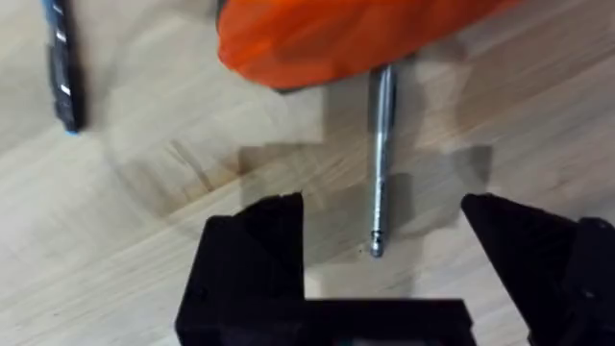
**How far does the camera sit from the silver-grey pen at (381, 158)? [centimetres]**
Around 24.5 centimetres.

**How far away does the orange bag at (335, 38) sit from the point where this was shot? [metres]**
I'd estimate 0.160 metres.

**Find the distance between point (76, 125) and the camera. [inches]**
Approximately 9.0 inches.

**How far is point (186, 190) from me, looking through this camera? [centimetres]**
I'd estimate 25.4 centimetres.

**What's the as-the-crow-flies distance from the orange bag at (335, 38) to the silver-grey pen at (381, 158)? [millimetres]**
Just about 106 millimetres.

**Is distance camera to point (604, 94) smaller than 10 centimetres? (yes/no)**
no

